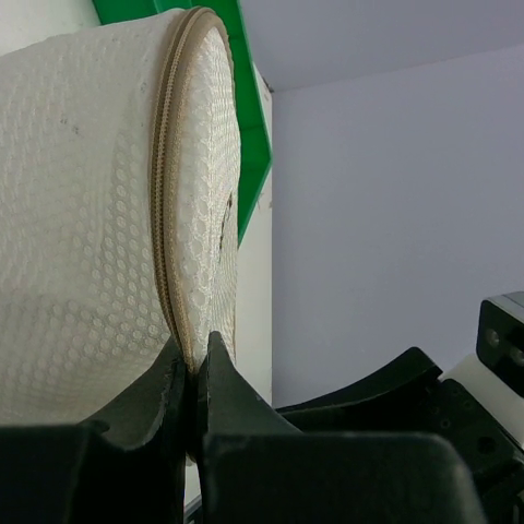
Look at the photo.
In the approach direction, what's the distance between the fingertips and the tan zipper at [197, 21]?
53 millimetres in the pointing direction.
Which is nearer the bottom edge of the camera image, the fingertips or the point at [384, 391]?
The point at [384, 391] is closer to the bottom edge than the fingertips.
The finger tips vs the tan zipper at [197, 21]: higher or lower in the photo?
In the photo, the finger tips appear lower than the tan zipper at [197, 21].
